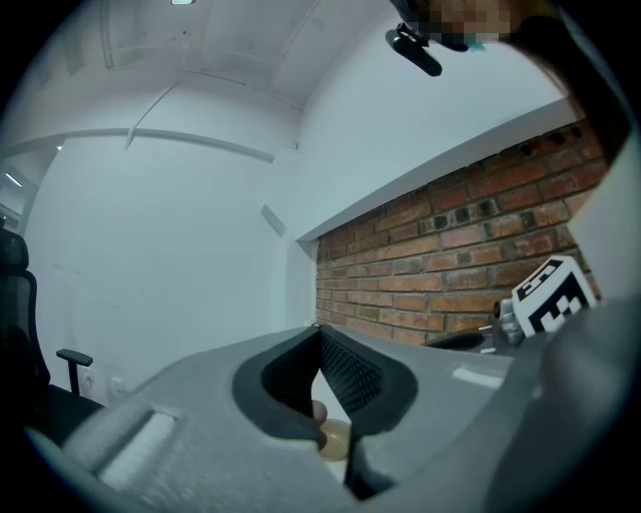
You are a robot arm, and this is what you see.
Using depth, how far is pixel x=197, y=157 from pixel x=346, y=214?
(A) 52.2 cm
(B) 112.8 cm
(B)
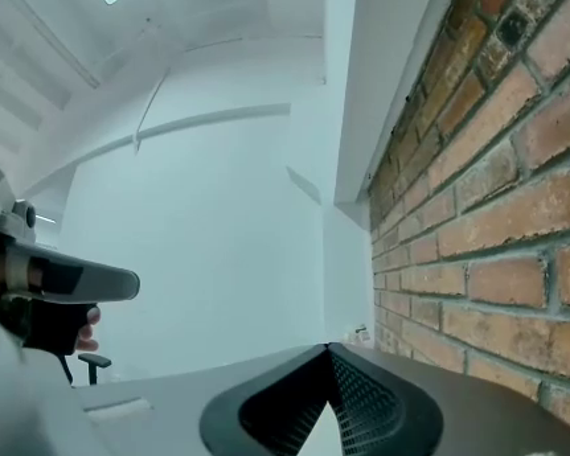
Using depth, how far is pixel x=159, y=340 from pixel x=279, y=124?
(A) 40.3 cm
(B) 21.4 cm
(C) 142.9 cm
(D) 75.9 cm
(C)
